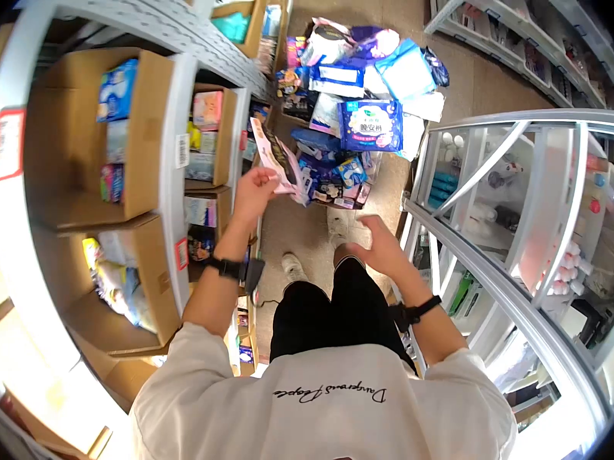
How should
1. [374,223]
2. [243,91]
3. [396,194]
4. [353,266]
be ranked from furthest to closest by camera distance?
[396,194], [353,266], [243,91], [374,223]

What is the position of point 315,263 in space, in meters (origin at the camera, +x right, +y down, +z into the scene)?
(0.051, 0.193, 1.362)

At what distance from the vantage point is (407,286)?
42.8cm

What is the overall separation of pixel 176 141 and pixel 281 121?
33.09 inches

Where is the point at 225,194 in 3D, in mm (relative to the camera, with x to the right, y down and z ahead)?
(-251, -108, 696)

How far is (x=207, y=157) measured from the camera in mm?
665

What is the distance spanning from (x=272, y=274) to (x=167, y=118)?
3.704 feet

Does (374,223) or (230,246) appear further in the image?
(374,223)

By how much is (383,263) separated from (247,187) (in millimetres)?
303

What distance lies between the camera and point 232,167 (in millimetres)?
726

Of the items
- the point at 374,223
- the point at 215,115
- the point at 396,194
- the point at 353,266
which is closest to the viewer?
the point at 374,223

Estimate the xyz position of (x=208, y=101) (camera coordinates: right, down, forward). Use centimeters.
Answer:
(-29.0, -38.1, 58.0)

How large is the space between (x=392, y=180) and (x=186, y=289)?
1092 mm

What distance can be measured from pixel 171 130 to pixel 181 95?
76 mm

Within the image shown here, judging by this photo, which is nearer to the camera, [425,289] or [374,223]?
[425,289]

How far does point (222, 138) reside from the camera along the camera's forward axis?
624 mm

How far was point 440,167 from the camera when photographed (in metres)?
0.93

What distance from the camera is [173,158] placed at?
38.4cm

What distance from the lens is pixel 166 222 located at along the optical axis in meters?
0.43

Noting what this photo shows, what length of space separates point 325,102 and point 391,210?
30.45 inches

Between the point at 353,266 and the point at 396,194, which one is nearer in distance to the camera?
the point at 353,266

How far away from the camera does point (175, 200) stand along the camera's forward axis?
0.42 meters

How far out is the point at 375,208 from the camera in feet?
4.03
